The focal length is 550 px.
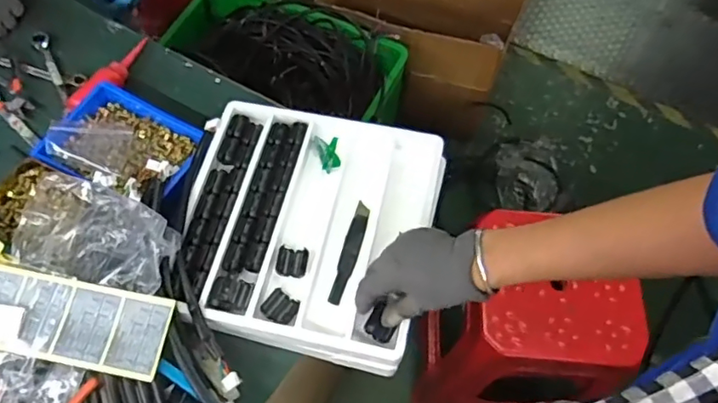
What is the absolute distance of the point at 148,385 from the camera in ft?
1.78

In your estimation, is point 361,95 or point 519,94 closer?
point 361,95

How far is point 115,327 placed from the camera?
55.0 centimetres

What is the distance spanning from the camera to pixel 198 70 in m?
0.86

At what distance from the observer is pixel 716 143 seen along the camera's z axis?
6.202ft

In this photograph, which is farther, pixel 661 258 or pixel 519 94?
pixel 519 94

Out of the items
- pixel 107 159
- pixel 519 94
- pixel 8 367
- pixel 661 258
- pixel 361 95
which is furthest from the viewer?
pixel 519 94

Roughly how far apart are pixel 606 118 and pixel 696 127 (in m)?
0.30

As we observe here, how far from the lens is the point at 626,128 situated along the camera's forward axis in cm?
190.1

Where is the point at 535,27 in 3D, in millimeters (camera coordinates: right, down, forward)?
(636, -626, 2105)

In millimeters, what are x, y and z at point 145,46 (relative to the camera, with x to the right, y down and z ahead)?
(-333, -239, 851)

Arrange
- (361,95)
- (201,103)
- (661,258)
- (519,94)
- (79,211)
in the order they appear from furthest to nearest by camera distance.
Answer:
(519,94)
(361,95)
(201,103)
(79,211)
(661,258)

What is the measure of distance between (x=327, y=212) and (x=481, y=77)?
1013 mm

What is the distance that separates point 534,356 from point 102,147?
2.548 ft

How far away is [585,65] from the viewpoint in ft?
6.73

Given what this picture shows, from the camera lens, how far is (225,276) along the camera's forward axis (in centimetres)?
61.8

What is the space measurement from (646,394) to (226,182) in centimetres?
54.3

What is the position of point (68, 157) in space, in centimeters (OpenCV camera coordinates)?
(-38.2, -5.7, 70.3)

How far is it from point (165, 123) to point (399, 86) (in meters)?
0.94

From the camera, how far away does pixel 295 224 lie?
667mm

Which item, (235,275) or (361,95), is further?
(361,95)

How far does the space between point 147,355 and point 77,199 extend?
0.21 m

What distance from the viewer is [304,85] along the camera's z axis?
1401mm
